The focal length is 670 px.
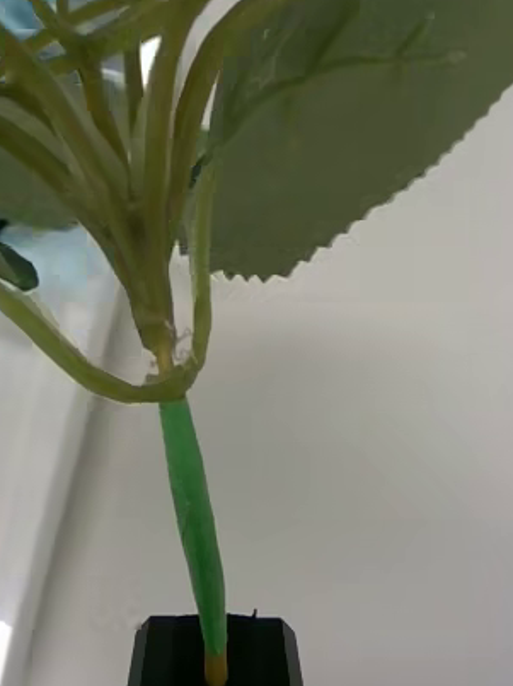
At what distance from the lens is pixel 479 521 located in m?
0.330

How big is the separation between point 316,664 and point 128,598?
0.307 feet

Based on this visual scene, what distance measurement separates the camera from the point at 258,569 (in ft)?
1.045

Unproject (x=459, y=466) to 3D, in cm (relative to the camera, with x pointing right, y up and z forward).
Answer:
(9.6, -5.8, 32.7)

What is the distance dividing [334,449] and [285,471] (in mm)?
25

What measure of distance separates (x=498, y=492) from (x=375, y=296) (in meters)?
0.111

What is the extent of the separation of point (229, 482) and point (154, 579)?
0.185ft

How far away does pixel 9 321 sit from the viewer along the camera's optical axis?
29.7 centimetres

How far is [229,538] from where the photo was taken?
316 millimetres

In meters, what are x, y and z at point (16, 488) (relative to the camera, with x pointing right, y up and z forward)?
(-0.109, -0.066, 0.300)

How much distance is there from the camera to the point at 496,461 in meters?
0.330

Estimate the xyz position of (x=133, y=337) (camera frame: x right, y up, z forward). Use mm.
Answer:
(-57, 3, 306)

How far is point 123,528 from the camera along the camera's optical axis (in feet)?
1.019

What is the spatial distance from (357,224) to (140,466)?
0.151 m

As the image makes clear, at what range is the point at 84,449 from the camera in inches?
12.08

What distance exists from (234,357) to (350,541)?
0.337 ft

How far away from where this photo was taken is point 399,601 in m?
0.327

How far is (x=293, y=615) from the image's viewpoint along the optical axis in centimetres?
32.1
